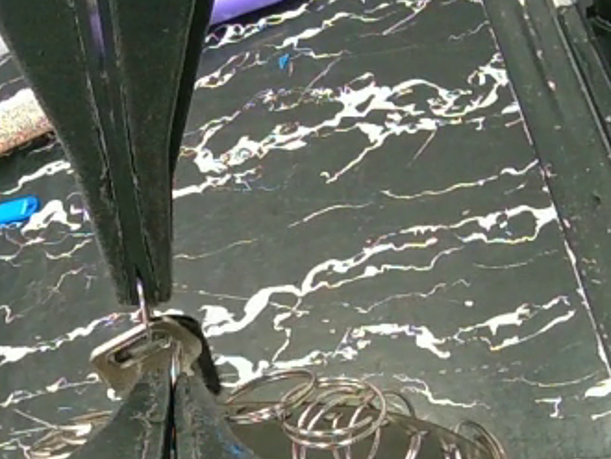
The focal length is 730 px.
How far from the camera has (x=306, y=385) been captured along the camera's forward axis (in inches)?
15.75

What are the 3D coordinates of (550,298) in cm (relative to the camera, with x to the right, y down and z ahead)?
(12.3, 3.6, 39.1)

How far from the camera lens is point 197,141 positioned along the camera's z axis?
55.4cm

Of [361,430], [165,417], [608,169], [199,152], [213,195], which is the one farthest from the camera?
[199,152]

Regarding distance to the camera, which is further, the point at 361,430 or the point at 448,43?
the point at 448,43

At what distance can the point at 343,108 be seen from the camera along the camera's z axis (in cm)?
52.4

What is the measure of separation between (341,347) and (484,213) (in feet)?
0.365

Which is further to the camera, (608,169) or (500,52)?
(500,52)

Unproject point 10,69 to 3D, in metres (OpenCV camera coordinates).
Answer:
(-0.302, -0.166, 0.723)

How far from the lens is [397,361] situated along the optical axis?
394 millimetres

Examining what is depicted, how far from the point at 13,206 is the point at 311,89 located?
25.9 cm

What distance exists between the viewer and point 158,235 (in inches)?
5.68

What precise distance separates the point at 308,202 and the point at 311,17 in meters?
0.189

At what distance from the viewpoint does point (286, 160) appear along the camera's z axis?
511mm

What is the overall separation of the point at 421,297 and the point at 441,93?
0.508ft

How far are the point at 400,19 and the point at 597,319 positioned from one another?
10.84 inches

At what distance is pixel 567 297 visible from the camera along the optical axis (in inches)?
15.31

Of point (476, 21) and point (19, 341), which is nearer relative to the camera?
point (19, 341)

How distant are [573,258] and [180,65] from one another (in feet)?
1.056

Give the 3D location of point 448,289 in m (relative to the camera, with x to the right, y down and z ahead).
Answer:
(0.077, 0.034, 0.411)

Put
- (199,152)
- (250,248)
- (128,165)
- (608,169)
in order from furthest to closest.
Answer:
1. (199,152)
2. (250,248)
3. (608,169)
4. (128,165)

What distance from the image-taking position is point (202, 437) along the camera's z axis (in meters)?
0.100

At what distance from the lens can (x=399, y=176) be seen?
471mm
